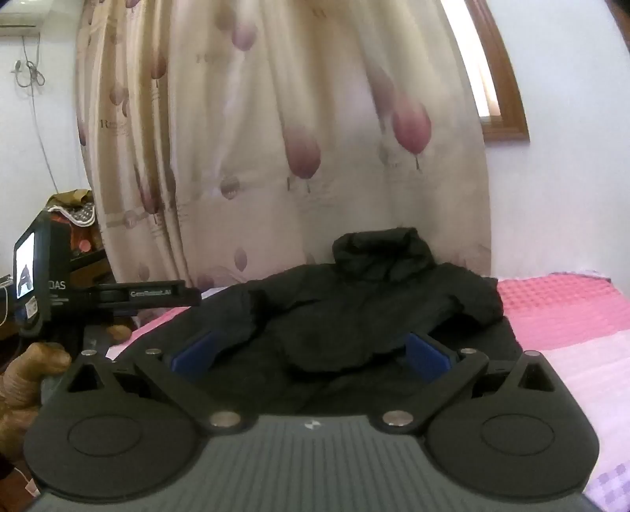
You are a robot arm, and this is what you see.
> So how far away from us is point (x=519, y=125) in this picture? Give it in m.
0.515 meters
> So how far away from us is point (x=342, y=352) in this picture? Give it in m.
0.405 meters
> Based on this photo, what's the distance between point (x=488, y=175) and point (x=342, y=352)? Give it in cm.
52.6 centimeters
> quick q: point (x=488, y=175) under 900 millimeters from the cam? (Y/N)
Y
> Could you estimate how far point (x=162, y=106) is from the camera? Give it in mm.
788 millimeters
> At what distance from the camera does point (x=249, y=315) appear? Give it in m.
0.592 meters
